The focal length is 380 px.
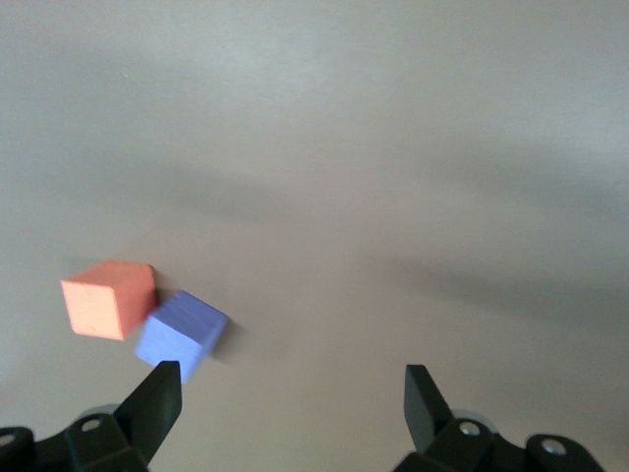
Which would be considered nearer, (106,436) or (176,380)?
(106,436)

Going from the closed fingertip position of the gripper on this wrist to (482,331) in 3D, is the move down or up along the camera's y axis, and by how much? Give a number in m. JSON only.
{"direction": "down", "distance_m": 0.028}

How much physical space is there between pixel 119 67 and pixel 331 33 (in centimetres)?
20.5

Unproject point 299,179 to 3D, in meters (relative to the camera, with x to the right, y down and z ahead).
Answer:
(-0.017, -0.057, 0.359)

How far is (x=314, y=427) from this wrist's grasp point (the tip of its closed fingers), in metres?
0.330

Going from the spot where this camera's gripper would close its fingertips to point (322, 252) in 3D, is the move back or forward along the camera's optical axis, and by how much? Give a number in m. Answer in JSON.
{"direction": "forward", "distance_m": 0.214}

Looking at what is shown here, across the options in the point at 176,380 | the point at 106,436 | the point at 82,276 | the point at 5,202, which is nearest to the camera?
the point at 106,436

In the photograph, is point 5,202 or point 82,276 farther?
point 5,202

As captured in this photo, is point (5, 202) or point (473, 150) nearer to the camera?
point (473, 150)

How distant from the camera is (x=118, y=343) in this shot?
47.4 centimetres

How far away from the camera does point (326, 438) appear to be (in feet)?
1.490

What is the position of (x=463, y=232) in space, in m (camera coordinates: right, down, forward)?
(0.132, -0.007, 0.345)

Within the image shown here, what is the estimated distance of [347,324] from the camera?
1.309ft

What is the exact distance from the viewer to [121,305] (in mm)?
383

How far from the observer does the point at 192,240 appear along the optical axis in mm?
404

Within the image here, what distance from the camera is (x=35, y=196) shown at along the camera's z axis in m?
0.426

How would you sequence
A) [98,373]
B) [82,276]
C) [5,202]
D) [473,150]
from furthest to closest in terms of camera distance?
[98,373], [5,202], [82,276], [473,150]

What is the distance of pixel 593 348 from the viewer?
1.165 ft

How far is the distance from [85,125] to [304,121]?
0.230 meters

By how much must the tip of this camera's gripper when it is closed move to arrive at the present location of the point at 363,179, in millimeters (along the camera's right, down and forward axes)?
(52, -117, 183)

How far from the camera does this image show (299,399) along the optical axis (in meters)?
0.444

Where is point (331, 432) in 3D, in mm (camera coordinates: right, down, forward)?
(17, 228, 449)

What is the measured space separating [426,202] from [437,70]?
0.109m

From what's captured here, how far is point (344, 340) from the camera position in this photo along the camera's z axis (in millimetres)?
406

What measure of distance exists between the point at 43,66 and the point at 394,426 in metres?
0.527

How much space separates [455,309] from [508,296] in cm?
4.9

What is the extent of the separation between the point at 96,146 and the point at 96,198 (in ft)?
0.186
